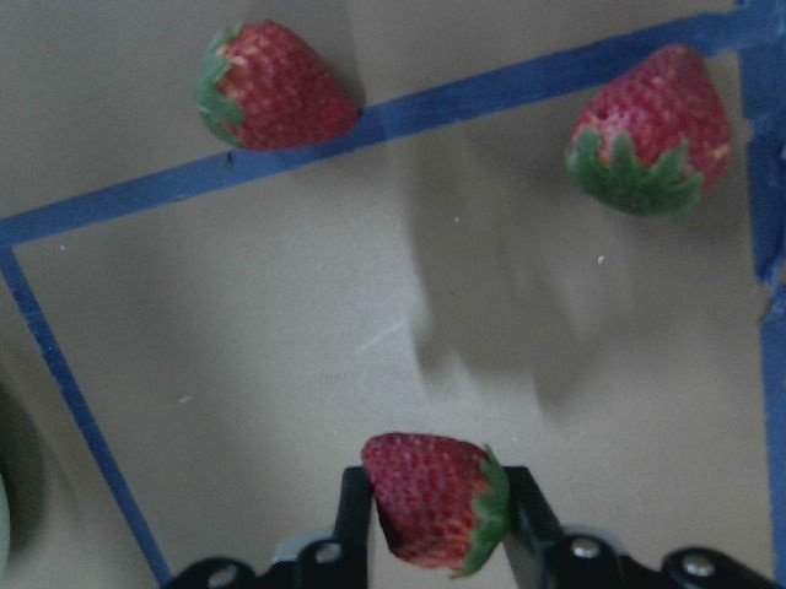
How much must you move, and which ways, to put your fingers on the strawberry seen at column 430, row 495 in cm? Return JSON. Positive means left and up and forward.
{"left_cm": 0.4, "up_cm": 1.6, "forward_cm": -3.0}
